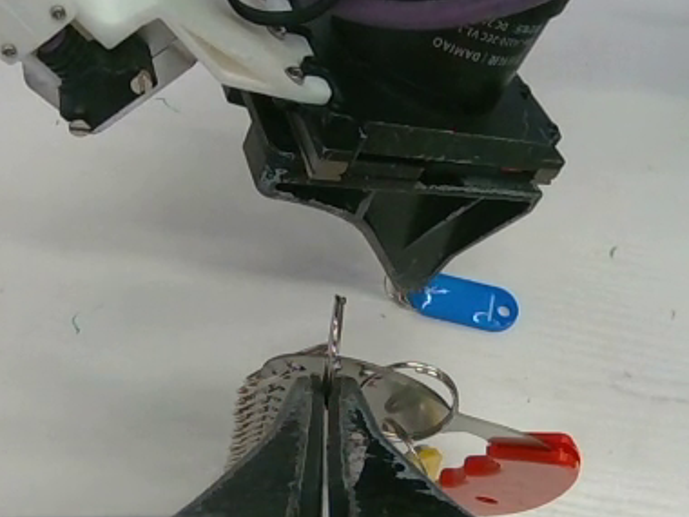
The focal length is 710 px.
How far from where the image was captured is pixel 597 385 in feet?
0.967

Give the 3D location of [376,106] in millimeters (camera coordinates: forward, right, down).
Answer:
(187, 8, -39)

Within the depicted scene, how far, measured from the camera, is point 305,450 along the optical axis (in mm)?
99

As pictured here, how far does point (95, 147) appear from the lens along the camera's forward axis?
0.367m

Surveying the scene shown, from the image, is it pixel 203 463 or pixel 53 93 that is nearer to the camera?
pixel 53 93

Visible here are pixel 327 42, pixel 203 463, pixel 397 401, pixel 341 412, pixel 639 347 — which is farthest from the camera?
pixel 639 347

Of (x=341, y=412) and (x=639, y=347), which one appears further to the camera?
(x=639, y=347)

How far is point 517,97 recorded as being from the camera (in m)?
0.219

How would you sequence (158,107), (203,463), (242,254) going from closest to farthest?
(203,463)
(242,254)
(158,107)

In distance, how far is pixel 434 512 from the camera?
7.8 cm

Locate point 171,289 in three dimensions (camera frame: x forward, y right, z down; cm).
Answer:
(32.0, -7.8, 1.4)

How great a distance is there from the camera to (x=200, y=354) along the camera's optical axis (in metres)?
0.302

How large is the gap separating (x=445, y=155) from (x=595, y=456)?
151 mm

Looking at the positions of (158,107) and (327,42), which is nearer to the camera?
(327,42)

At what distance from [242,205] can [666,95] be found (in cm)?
23.6

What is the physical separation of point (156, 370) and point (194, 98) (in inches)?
6.29

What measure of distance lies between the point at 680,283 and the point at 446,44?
0.659 feet

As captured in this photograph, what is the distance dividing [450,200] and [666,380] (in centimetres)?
13.3

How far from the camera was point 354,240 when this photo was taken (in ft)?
1.098

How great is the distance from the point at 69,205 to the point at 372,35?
0.714ft

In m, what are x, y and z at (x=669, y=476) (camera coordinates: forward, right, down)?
(0.274, 0.128, 0.086)

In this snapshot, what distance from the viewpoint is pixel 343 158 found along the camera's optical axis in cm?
18.5

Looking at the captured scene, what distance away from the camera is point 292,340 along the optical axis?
307mm
